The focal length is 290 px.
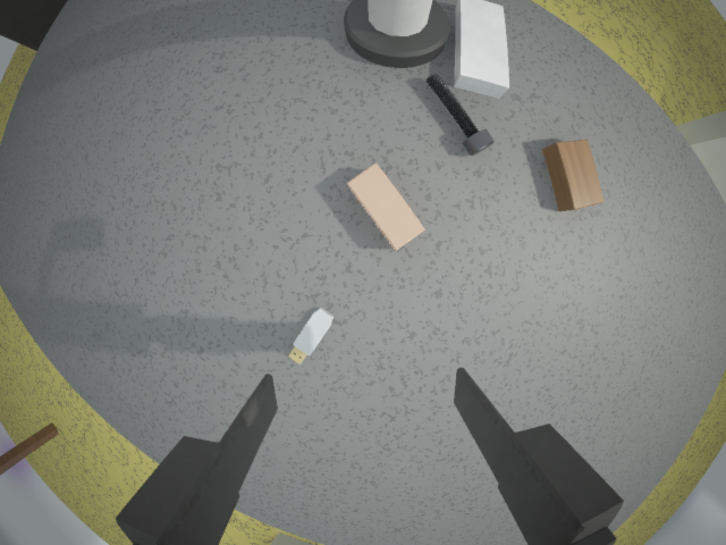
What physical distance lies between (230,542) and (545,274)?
6.702 ft

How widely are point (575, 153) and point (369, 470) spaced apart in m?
0.342

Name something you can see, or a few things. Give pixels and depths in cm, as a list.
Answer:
- block [386,207]: 18.8 cm
- bolt [461,117]: 18.8 cm
- USB stick [311,335]: 22.1 cm

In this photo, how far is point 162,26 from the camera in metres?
0.195

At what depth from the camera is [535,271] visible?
0.214m

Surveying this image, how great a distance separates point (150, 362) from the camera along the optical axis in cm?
24.1

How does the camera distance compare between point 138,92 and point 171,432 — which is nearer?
point 138,92

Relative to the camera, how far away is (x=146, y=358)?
0.790 feet

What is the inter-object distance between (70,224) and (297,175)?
314 millimetres

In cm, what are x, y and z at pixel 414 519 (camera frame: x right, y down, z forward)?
(6.1, 29.0, 25.3)

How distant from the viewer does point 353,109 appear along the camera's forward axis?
8.08 inches

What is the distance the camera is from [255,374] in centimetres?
23.5

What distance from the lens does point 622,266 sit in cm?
20.9

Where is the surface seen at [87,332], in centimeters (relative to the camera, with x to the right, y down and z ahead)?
(-34.5, 7.5, 24.4)

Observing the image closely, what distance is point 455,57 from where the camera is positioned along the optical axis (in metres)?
0.193

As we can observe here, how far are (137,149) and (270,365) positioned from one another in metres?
0.253

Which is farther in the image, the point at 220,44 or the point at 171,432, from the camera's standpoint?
the point at 171,432
